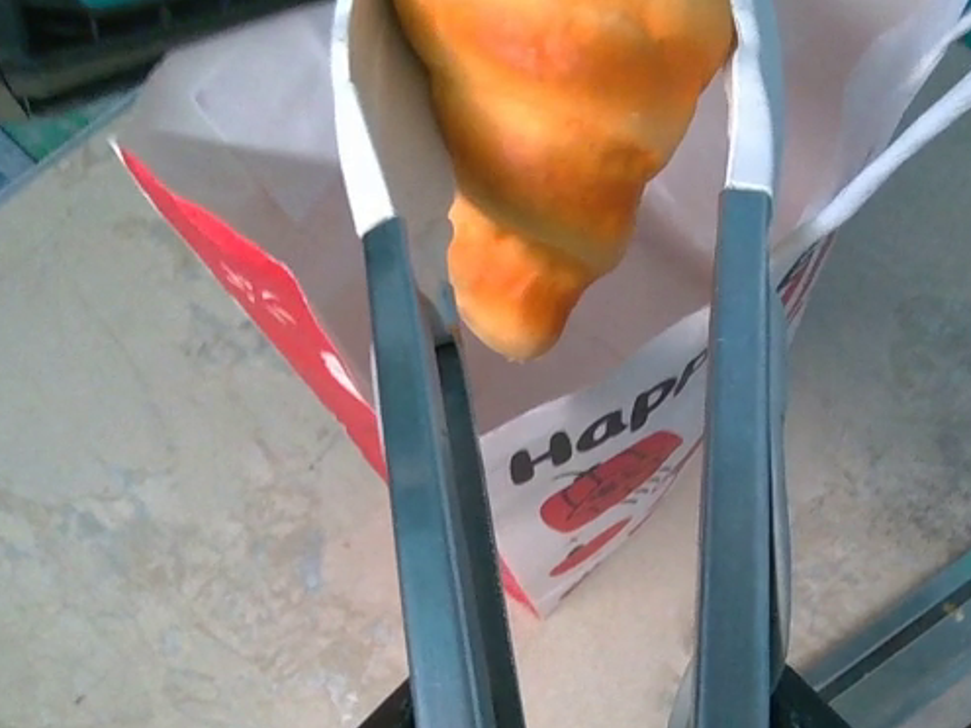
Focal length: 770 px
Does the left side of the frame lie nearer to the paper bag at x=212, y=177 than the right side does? Yes
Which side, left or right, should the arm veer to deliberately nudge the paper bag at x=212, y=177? Left
